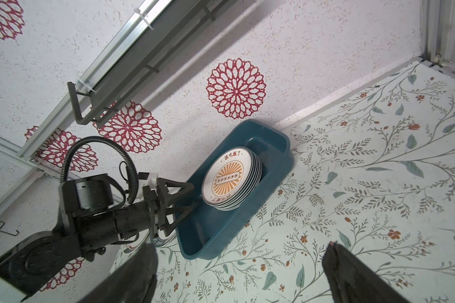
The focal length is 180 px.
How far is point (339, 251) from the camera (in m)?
0.088
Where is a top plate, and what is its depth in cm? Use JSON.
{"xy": [229, 170], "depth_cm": 51.6}
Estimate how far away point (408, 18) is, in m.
0.405
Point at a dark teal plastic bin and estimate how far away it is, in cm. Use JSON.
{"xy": [210, 227], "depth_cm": 48.7}
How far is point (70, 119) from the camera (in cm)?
55.3
